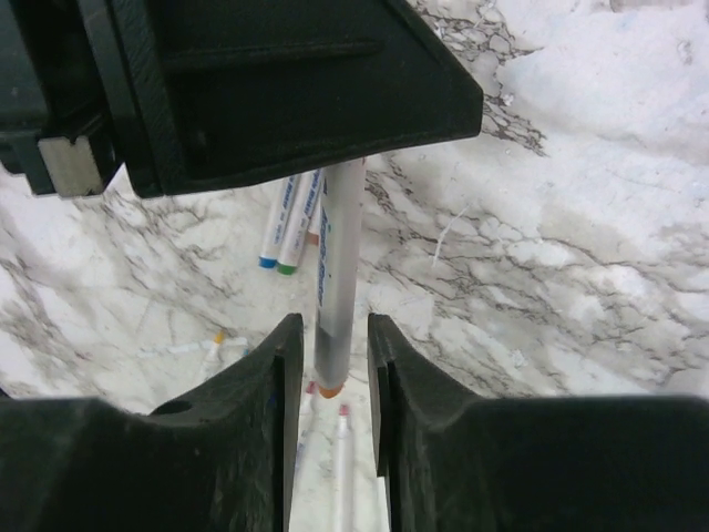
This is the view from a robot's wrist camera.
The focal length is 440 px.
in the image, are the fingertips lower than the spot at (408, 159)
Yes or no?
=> Yes
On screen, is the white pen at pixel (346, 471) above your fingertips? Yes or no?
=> No
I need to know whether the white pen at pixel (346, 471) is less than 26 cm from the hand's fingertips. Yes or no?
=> Yes
